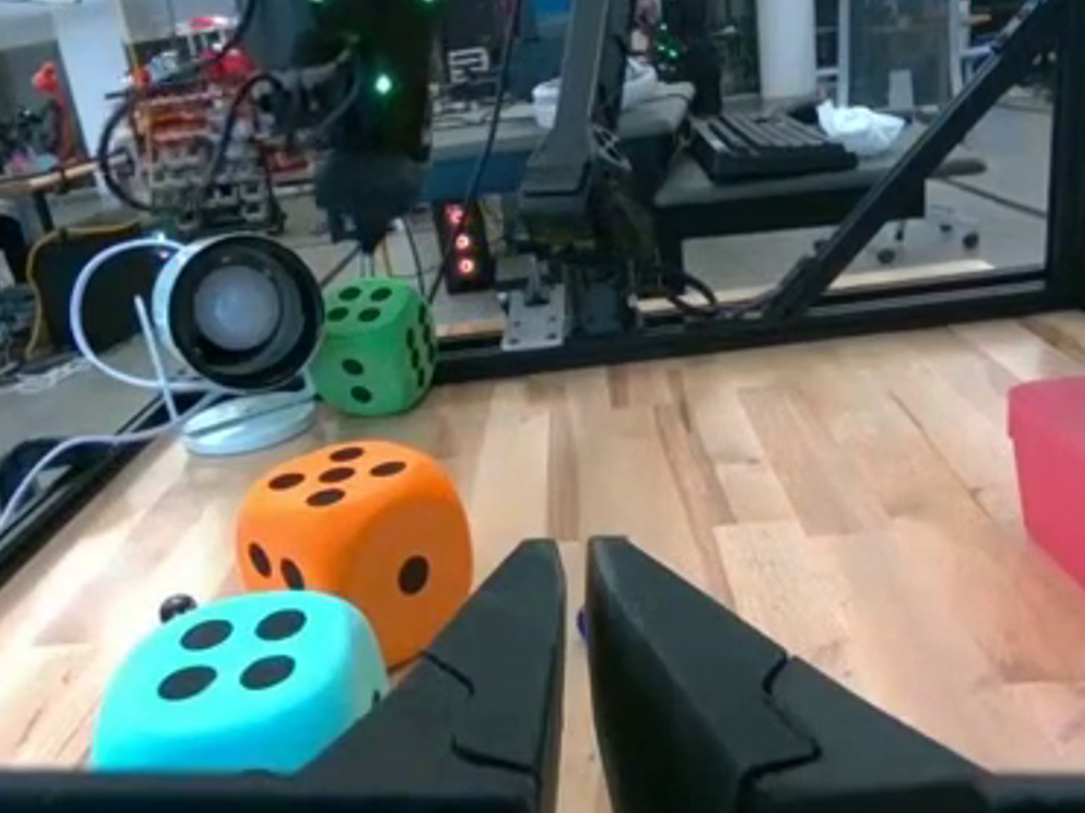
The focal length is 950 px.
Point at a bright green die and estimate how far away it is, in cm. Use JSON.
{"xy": [372, 369], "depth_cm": 68.8}
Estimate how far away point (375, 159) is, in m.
0.58
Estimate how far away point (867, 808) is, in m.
0.04
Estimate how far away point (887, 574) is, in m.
0.42
